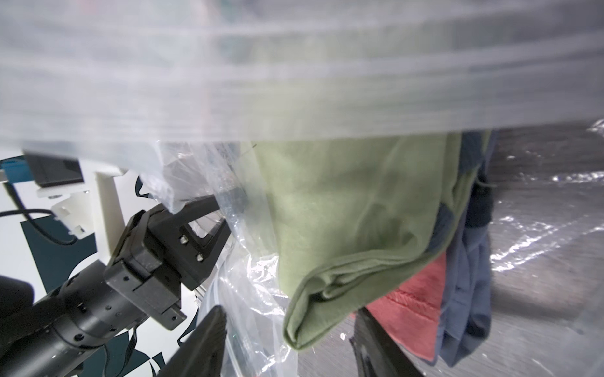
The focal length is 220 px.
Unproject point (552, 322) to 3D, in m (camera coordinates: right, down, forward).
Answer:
(0.127, 0.063, 0.113)

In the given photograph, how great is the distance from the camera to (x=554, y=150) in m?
0.100

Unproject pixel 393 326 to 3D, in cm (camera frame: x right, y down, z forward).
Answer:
(5.1, 7.2, 12.3)

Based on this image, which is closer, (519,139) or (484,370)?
(519,139)

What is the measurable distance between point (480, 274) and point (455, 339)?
0.118ft

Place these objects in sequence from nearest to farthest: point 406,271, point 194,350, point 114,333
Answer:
point 194,350 < point 406,271 < point 114,333

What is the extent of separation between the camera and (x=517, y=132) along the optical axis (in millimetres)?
106

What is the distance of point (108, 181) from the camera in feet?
0.484

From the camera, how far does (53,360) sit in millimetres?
145

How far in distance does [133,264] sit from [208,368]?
0.094 metres

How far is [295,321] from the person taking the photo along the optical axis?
104 millimetres

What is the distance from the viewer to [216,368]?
86 mm

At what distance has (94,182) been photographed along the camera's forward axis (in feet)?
0.444

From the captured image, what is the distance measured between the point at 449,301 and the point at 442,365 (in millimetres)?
87

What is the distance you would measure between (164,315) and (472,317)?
19.2 centimetres

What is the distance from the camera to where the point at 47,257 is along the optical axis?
0.485 meters

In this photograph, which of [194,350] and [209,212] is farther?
[209,212]

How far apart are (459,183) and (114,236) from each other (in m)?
0.214

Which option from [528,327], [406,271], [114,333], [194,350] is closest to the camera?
[194,350]

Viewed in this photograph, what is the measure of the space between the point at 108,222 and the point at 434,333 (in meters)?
0.210

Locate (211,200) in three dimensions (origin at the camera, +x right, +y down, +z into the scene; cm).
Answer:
(-7.6, 0.9, 18.1)

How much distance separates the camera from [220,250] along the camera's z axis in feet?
0.613

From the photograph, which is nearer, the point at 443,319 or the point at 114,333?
the point at 443,319
